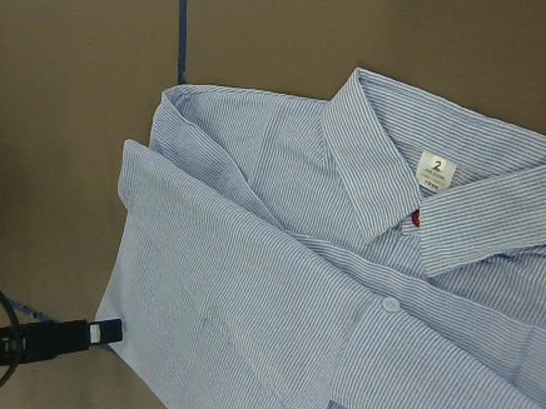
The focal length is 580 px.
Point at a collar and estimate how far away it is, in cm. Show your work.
Position in the image: (520, 196)
Edge pixels: (420, 258), (475, 112)
Size in the image = √((475 - 420)² + (258 - 112)²) = 156 px
Real size ≈ 10.6 cm
Depth = focal length × real size / size in the image = 580 × 10.6 / 156 = 39.4 cm
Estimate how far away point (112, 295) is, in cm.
59.1
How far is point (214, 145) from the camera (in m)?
0.49
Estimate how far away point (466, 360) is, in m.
0.36
